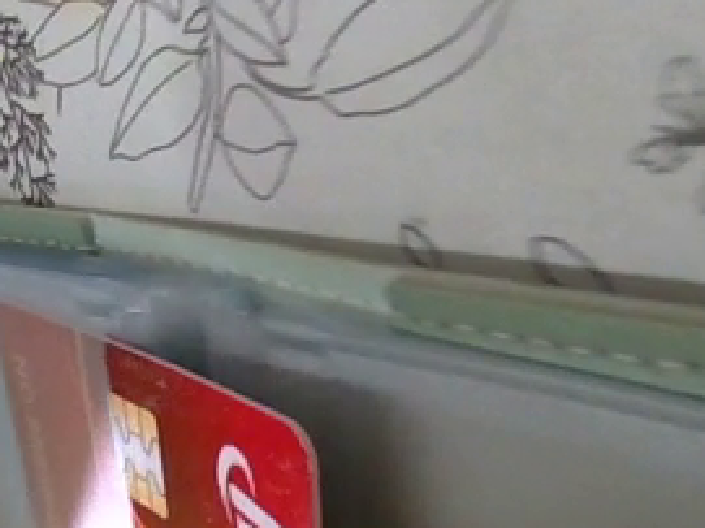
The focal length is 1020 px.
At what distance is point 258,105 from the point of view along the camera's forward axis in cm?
8.9

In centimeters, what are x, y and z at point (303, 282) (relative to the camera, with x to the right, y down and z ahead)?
(-0.4, 0.2, 8.8)

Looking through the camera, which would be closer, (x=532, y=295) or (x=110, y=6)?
(x=532, y=295)

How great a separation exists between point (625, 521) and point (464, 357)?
17 mm

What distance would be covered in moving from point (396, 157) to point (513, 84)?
0.012 m

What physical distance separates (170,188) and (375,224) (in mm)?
26

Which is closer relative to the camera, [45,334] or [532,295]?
[532,295]

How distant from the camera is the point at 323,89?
0.083m

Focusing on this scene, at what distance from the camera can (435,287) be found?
0.079 m

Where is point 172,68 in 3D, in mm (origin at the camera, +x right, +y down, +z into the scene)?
(-17, -18, 95)

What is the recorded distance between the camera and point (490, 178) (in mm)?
75

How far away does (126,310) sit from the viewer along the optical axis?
0.324ft

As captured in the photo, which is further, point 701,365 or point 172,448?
point 172,448

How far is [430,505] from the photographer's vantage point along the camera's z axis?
0.082 metres

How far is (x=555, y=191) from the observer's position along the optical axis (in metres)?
0.072

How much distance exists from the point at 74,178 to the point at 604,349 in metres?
0.064

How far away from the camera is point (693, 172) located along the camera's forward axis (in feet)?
0.214

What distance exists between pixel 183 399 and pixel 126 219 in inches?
1.00

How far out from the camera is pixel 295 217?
0.294ft

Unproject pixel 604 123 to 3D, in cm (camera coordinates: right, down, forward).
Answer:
(1.6, -0.9, 6.8)
